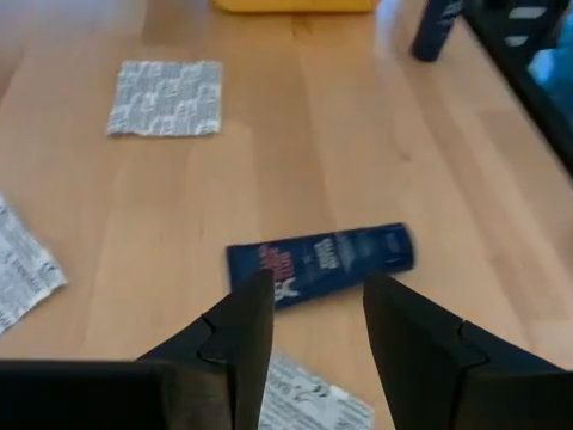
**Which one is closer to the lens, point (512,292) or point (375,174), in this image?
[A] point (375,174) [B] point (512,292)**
B

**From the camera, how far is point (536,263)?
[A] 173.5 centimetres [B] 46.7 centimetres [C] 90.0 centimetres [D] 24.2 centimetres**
D

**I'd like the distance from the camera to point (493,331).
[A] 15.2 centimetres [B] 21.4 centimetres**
B

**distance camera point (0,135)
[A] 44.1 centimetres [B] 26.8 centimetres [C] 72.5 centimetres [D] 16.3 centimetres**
B

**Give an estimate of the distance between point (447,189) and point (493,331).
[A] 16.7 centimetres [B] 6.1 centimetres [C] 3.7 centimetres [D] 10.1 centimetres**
D

